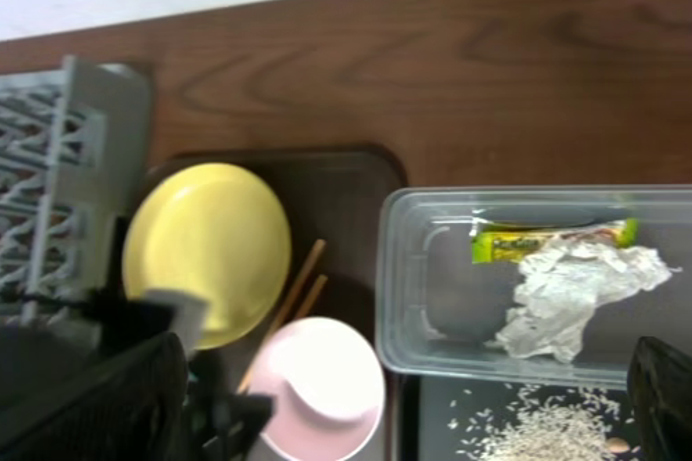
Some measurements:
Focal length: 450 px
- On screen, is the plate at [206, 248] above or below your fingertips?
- The plate at [206, 248] appears above the fingertips in the image.
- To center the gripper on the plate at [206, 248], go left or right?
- The plate at [206, 248]? left.
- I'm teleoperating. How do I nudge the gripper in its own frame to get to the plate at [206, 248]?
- Move 0.208 m left, 0.162 m down and 0.340 m forward.
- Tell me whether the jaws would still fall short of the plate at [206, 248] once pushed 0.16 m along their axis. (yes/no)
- Yes
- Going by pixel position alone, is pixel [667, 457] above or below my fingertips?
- Pixel [667, 457] appears below the fingertips in the frame.
